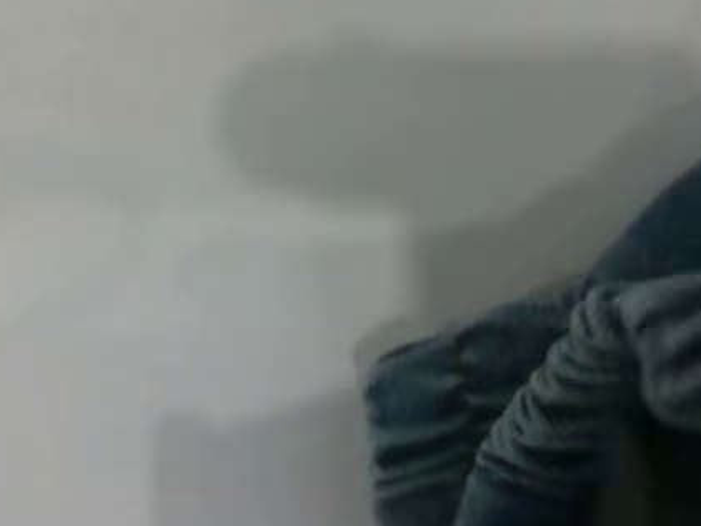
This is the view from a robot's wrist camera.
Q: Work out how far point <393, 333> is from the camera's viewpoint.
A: ~20.0 centimetres
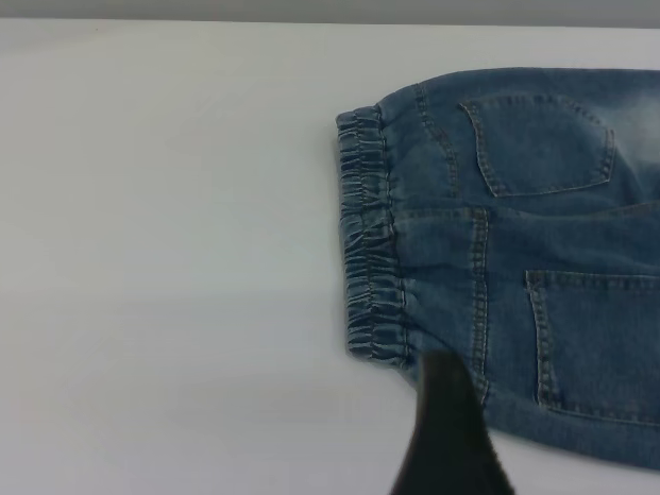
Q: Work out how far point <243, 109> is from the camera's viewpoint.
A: ~62.9 centimetres
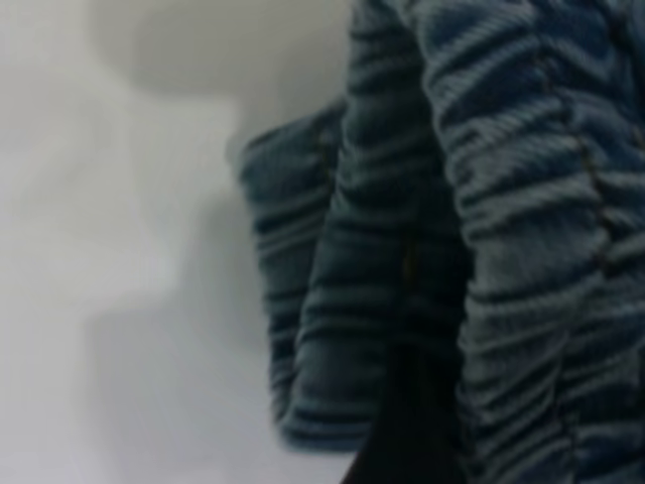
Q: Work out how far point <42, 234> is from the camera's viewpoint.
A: ~17.4 centimetres
